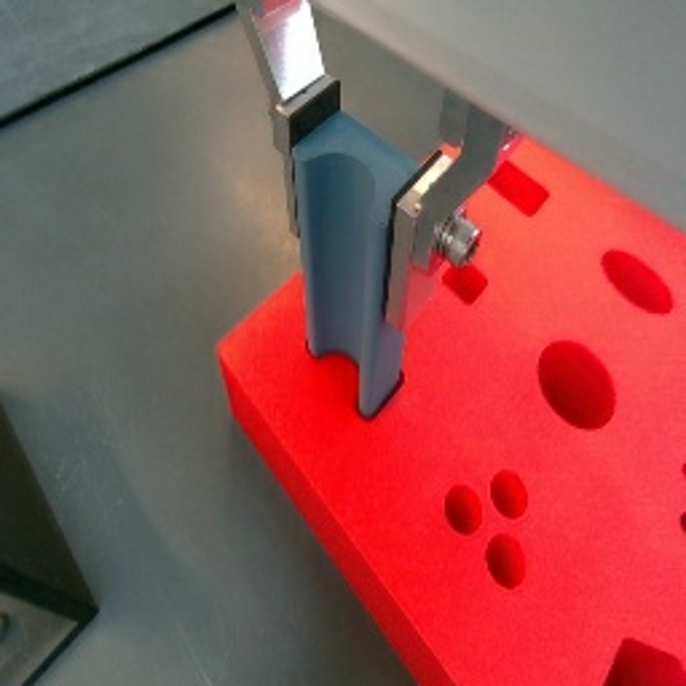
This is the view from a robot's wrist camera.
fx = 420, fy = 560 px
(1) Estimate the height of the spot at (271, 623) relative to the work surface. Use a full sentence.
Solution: Relative to the work surface, the height of the spot at (271, 623) is 0.0 cm.
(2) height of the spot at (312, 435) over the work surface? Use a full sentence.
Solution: The spot at (312, 435) is 4.9 cm above the work surface.
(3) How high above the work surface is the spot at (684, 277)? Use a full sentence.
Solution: Relative to the work surface, the height of the spot at (684, 277) is 5.0 cm.
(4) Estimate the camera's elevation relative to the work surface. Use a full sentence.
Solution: The lens's height over the work surface is 20.8 cm.
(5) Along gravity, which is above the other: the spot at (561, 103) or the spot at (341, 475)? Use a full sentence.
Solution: The one that's higher is the spot at (561, 103).
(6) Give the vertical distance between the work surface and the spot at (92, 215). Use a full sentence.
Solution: Measured up from the work surface, the spot at (92, 215) is at 0.0 cm.
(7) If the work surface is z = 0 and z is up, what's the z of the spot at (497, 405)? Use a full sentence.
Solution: Relative to the work surface, the height of the spot at (497, 405) is 5.0 cm.
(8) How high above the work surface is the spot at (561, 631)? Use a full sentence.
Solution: Measured up from the work surface, the spot at (561, 631) is at 5.0 cm.
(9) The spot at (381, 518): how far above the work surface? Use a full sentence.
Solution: Measured up from the work surface, the spot at (381, 518) is at 4.9 cm.
